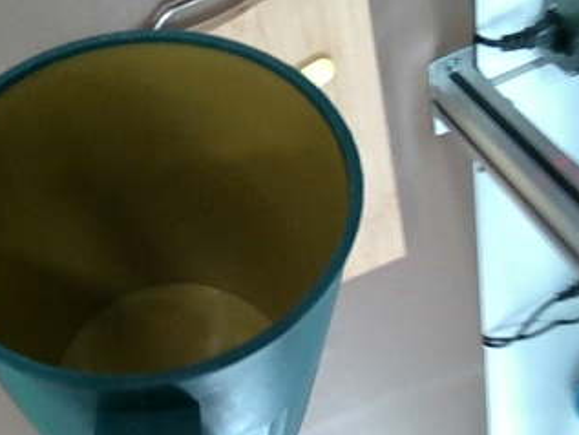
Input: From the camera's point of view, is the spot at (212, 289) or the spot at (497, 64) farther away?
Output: The spot at (497, 64).
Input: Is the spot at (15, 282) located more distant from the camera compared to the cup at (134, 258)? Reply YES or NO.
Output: NO.
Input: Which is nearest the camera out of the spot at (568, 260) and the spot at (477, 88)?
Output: The spot at (568, 260).
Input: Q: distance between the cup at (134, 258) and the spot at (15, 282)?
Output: 0.034 meters.
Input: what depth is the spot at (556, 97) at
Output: 0.721 meters.
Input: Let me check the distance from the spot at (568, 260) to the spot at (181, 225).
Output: 0.404 meters.
